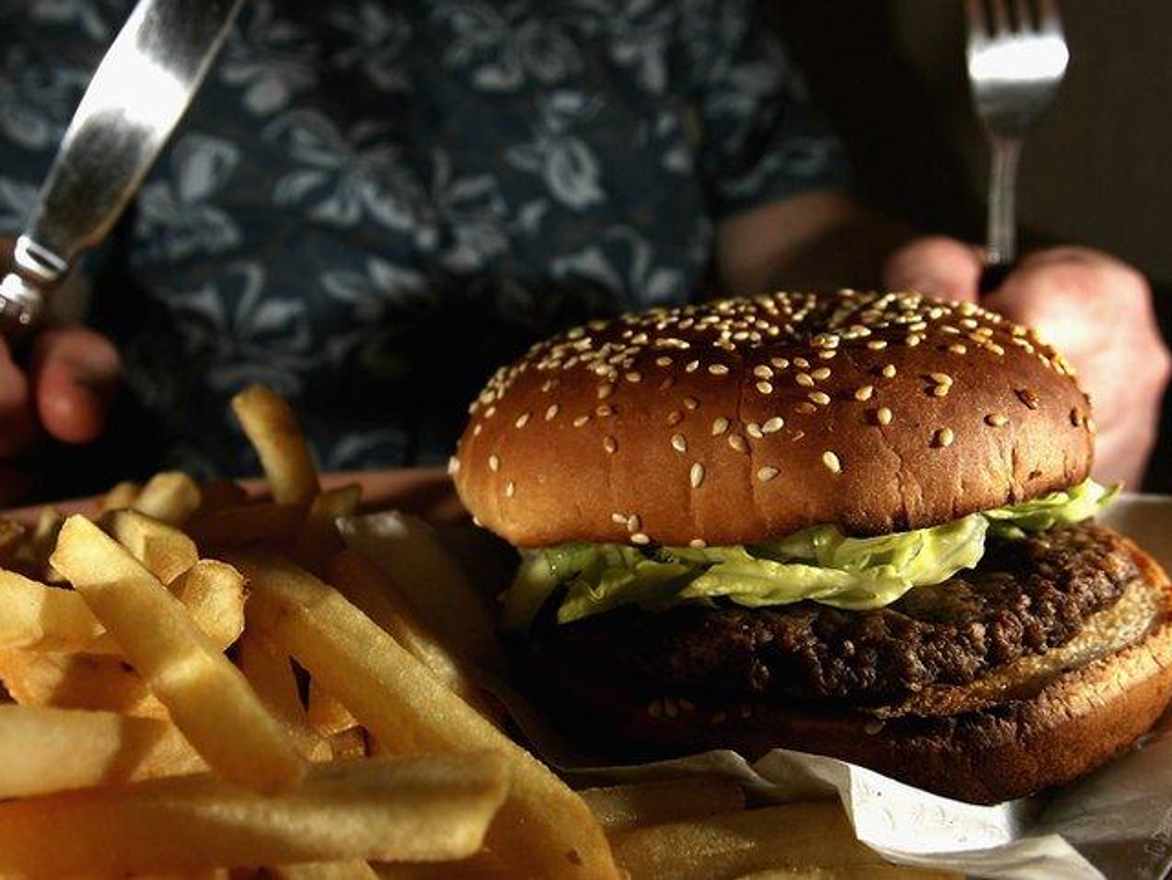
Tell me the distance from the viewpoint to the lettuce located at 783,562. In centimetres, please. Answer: 26
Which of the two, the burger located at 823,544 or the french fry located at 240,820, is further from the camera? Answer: burger
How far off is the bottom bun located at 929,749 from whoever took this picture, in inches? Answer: 10
